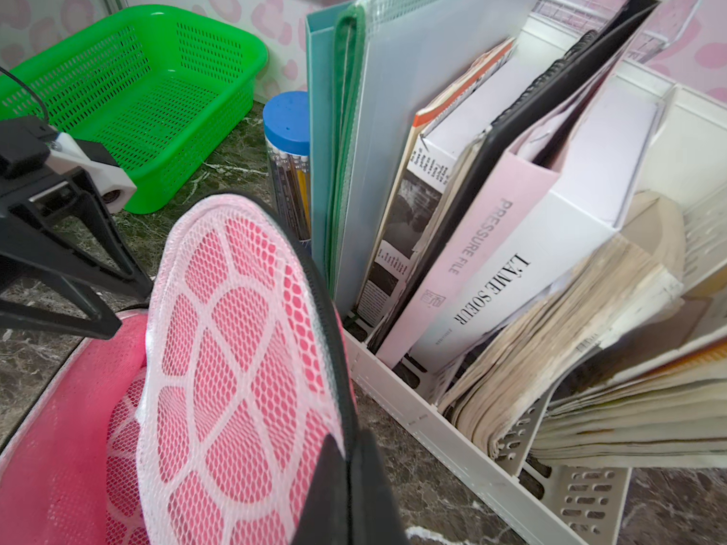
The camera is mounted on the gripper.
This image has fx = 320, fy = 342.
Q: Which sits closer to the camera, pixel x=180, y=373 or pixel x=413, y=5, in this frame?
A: Pixel x=413, y=5.
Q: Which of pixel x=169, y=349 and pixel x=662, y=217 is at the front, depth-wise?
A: Pixel x=169, y=349.
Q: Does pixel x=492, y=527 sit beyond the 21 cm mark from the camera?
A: Yes.
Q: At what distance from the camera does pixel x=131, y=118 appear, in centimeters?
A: ~52.2 cm.
